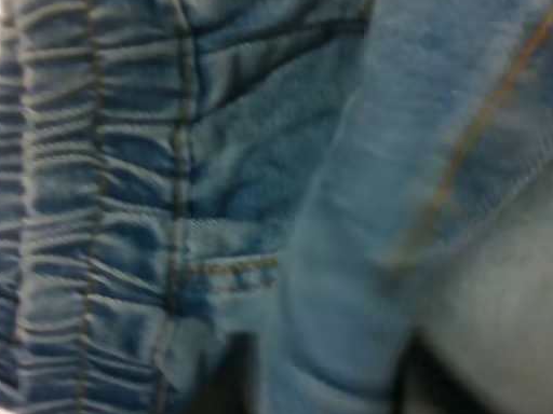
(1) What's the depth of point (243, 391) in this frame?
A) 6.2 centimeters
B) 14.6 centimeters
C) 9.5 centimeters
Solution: C) 9.5 centimeters
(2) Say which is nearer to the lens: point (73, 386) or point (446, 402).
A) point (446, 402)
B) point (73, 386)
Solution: A) point (446, 402)
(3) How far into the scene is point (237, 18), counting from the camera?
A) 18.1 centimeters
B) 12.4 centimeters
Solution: A) 18.1 centimeters
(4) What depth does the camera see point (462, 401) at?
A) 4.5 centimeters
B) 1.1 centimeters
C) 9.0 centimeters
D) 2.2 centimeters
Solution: C) 9.0 centimeters
